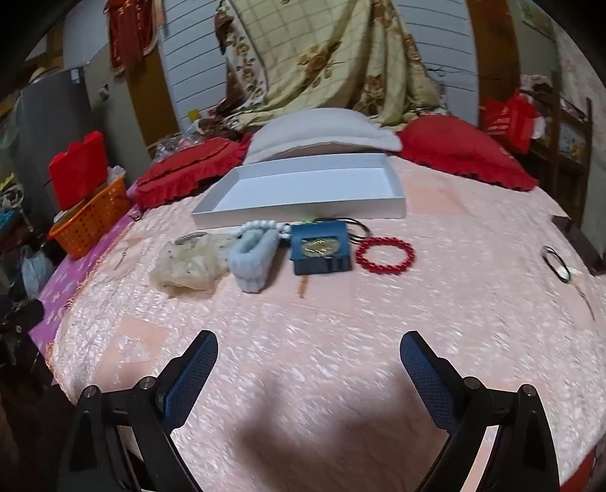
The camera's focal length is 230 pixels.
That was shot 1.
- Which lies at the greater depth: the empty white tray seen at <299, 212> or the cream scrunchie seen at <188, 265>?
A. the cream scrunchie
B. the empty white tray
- B. the empty white tray
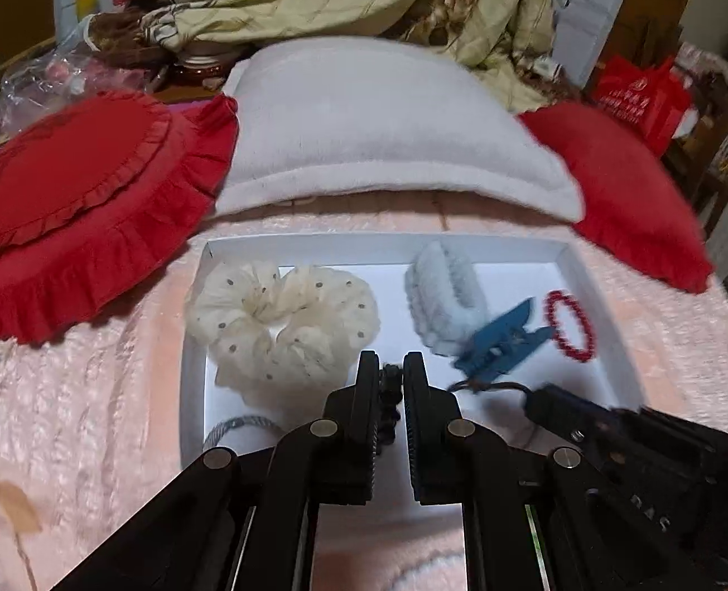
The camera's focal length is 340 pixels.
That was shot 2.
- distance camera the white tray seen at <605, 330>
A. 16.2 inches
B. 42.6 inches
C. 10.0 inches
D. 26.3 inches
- C. 10.0 inches
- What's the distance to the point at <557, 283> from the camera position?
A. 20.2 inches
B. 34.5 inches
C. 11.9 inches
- C. 11.9 inches
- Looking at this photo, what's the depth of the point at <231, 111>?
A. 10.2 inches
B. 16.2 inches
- A. 10.2 inches
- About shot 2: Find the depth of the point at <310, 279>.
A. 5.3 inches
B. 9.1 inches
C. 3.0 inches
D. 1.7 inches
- B. 9.1 inches
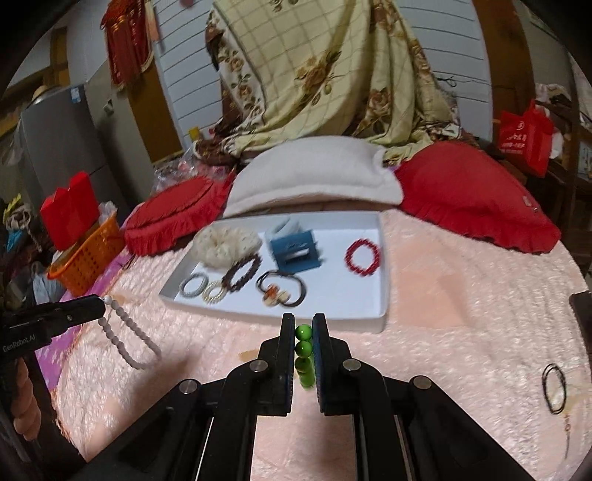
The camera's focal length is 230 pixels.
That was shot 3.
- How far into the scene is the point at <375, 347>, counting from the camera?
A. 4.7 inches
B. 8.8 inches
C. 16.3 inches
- B. 8.8 inches
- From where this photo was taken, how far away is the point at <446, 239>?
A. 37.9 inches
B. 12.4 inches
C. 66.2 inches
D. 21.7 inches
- B. 12.4 inches
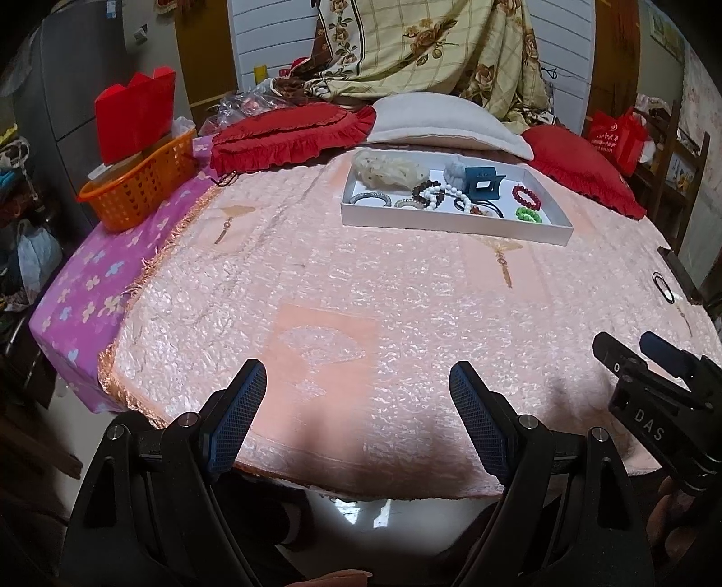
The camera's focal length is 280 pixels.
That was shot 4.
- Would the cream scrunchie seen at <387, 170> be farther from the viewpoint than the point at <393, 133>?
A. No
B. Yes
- A. No
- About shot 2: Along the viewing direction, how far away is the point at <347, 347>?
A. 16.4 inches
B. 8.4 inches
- B. 8.4 inches
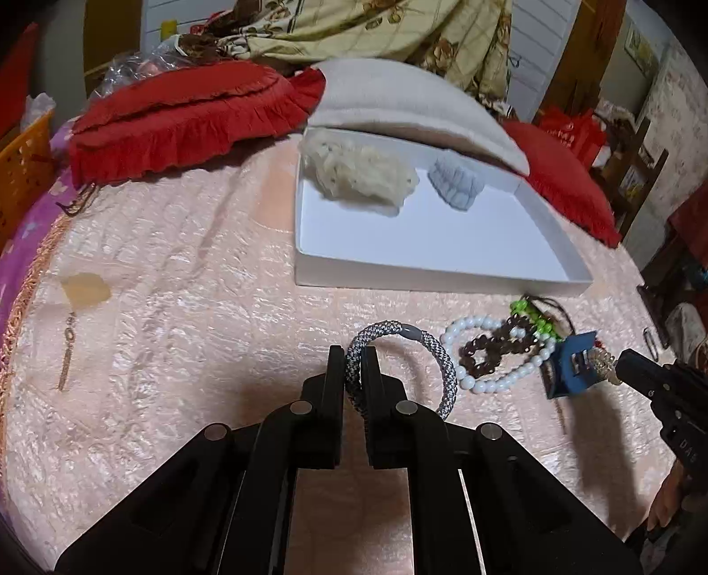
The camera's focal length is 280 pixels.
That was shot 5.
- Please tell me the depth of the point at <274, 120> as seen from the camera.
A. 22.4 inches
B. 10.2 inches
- B. 10.2 inches
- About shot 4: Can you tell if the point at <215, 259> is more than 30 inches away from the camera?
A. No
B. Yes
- A. No
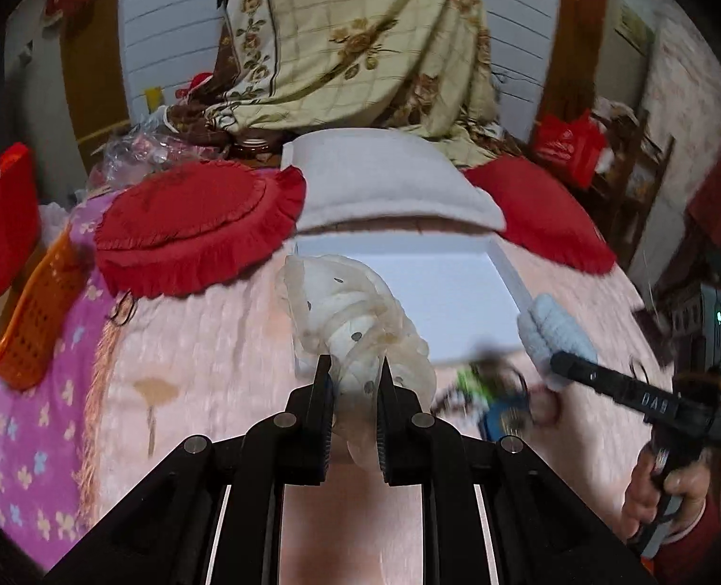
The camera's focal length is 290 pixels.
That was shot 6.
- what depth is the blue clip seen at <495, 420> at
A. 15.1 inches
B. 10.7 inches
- B. 10.7 inches
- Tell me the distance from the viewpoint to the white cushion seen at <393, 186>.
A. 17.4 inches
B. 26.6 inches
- A. 17.4 inches
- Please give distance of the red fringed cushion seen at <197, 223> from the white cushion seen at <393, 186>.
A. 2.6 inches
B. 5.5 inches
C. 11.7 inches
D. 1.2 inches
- C. 11.7 inches
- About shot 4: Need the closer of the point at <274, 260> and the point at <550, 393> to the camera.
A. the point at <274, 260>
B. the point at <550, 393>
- B. the point at <550, 393>
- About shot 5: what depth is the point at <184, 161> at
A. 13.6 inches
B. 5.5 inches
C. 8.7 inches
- C. 8.7 inches
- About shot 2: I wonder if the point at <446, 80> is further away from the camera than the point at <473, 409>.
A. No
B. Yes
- B. Yes
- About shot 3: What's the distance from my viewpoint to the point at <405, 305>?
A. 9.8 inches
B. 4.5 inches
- A. 9.8 inches
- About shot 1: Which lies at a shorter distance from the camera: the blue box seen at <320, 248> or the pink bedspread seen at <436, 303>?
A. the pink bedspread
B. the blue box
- A. the pink bedspread
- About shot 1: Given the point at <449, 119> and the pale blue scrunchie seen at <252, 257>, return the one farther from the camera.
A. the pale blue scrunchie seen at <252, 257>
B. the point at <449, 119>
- B. the point at <449, 119>
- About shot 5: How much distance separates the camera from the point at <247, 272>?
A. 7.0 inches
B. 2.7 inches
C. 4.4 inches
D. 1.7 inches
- A. 7.0 inches
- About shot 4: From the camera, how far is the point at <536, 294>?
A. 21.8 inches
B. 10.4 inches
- B. 10.4 inches
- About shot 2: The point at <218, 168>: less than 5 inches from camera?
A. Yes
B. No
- B. No
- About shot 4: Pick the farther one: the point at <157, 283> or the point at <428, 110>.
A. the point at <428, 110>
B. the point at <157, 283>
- A. the point at <428, 110>
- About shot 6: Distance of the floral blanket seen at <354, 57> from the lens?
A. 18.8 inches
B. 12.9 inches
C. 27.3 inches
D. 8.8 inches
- C. 27.3 inches
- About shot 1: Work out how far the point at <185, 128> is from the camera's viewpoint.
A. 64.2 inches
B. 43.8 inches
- B. 43.8 inches
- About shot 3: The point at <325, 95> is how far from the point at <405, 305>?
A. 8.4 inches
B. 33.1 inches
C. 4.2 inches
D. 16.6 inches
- B. 33.1 inches
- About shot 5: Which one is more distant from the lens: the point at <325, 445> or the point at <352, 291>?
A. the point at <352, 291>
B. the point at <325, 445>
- A. the point at <352, 291>
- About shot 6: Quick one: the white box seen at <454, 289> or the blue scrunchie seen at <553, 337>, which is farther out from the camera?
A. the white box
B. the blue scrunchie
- A. the white box
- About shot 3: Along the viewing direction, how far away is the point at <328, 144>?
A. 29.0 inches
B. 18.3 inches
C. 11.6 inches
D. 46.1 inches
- B. 18.3 inches
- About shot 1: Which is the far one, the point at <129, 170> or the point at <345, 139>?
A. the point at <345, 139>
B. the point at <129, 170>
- B. the point at <129, 170>
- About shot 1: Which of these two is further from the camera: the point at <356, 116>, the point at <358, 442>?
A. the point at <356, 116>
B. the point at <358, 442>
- A. the point at <356, 116>
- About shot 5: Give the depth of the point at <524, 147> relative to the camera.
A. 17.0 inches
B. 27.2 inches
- A. 17.0 inches
